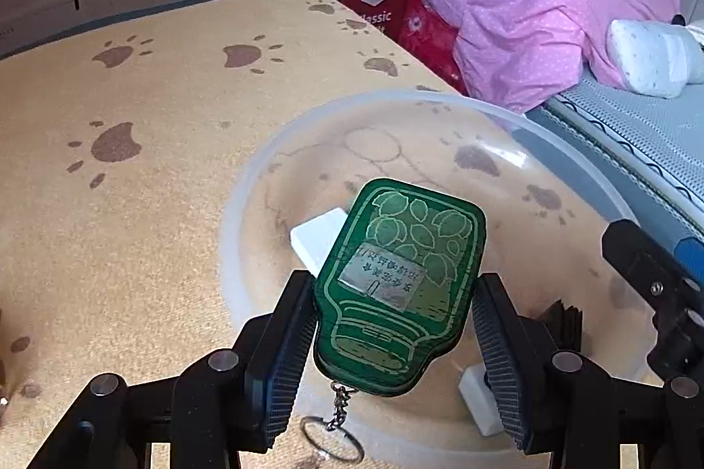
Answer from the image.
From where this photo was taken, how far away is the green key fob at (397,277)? 4.4 inches.
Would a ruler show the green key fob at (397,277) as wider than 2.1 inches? No.
